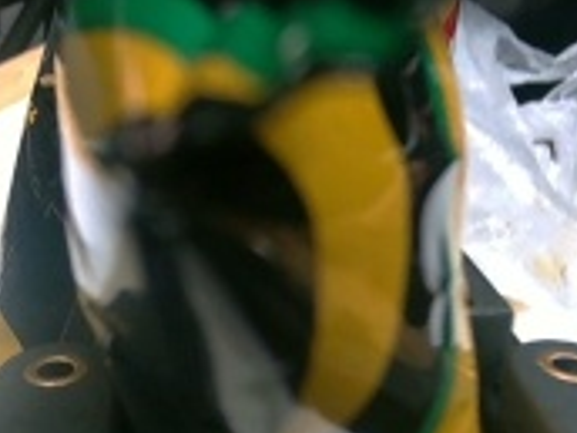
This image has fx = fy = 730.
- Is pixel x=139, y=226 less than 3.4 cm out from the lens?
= nope
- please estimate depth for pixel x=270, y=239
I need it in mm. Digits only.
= 58
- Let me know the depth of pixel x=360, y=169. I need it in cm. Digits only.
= 5.8
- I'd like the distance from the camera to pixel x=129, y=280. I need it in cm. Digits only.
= 6.2
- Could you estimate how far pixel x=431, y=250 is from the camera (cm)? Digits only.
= 6.2
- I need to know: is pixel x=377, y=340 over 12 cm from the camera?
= nope
